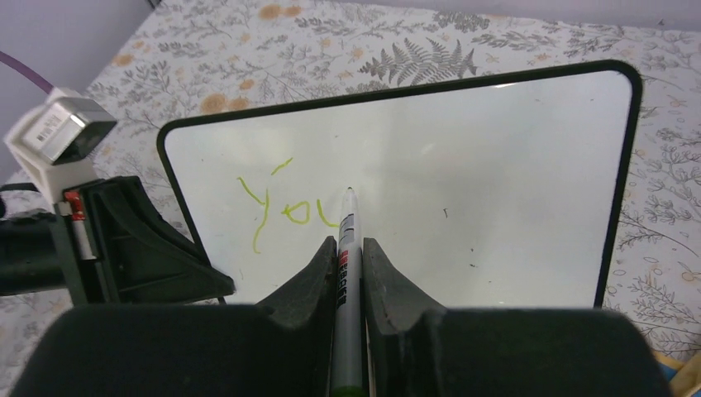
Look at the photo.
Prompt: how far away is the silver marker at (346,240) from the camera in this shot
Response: around 0.147m

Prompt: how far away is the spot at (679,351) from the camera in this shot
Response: around 0.289m

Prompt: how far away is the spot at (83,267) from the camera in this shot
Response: around 0.248m

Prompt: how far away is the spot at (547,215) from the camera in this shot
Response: around 0.248m

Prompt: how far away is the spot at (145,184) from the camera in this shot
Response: around 0.460m

